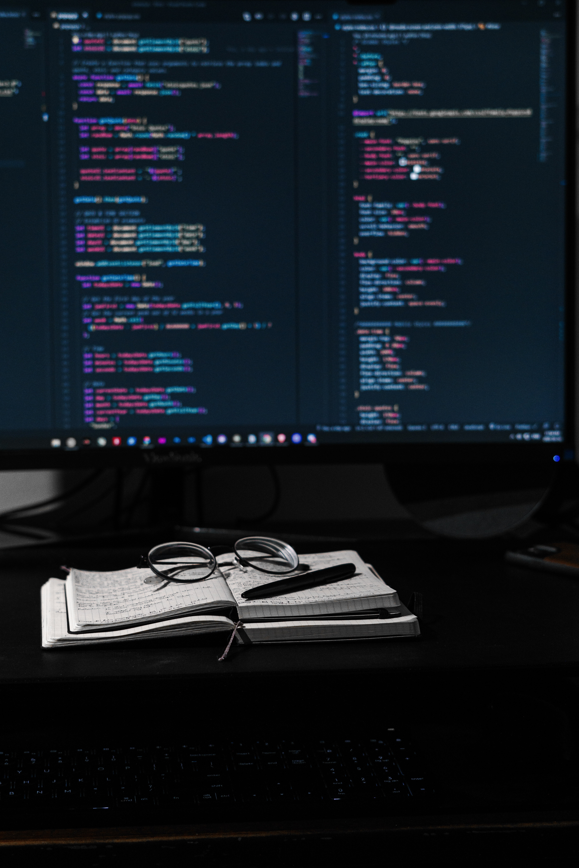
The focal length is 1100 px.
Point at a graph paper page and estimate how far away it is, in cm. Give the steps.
Location: (313, 597)
Endpoints: (232, 592), (391, 588)
Span in the image = √((391 - 232)² + (592 - 588)²) = 159 px
True span ≈ 11.8 cm
Depth = focal length · true span / span in the image = 1100 · 11.8 / 159 = 81.6 cm
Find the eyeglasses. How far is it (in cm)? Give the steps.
Location: (207, 561)
Endpoints: (137, 564), (297, 555)
Span in the image = √((297 - 137)² + (564 - 555)²) = 160 px
True span ≈ 13.1 cm
Depth = focal length · true span / span in the image = 1100 · 13.1 / 160 = 90.1 cm
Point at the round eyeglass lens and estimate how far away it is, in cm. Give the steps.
Location: (181, 561)
Endpoints: (148, 561), (214, 562)
Span in the image = √((214 - 148)² + (562 - 561)²) = 66 px
True span ≈ 5.4 cm
Depth = focal length · true span / span in the image = 1100 · 5.4 / 66 = 90.0 cm
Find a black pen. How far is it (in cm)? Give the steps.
Location: (301, 581)
Endpoints: (242, 596), (355, 568)
Span in the image = √((355 - 242)² + (596 - 568)²) = 116 px
True span ≈ 8.9 cm
Depth = focal length · true span / span in the image = 1100 · 8.9 / 116 = 84.4 cm
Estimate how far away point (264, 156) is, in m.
1.039
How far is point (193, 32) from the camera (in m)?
1.027
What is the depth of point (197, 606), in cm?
79.2
